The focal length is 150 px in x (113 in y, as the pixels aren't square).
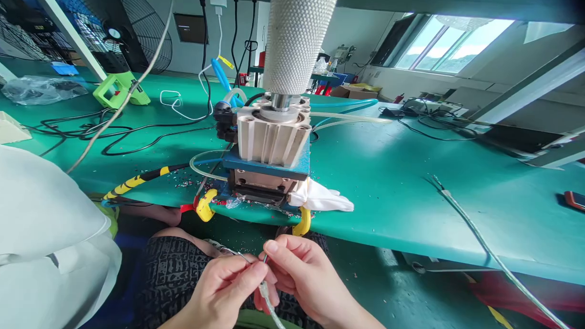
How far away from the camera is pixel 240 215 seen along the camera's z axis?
0.799 feet

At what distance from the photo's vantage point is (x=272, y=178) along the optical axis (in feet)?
0.582

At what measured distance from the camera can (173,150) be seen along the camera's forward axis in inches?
12.93

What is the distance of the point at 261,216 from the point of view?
0.248 m

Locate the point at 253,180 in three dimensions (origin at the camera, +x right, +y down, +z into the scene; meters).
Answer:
(-0.049, 0.026, 0.181)

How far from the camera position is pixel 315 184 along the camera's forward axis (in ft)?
0.750

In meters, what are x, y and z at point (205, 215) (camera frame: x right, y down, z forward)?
(-0.148, 0.117, 0.230)

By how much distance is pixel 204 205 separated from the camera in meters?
0.211

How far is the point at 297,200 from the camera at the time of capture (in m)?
0.206

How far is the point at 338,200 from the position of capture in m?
0.232

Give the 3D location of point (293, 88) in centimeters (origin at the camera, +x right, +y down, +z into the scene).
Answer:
(0.0, -6.7, 9.9)

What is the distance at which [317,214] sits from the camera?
0.903 feet
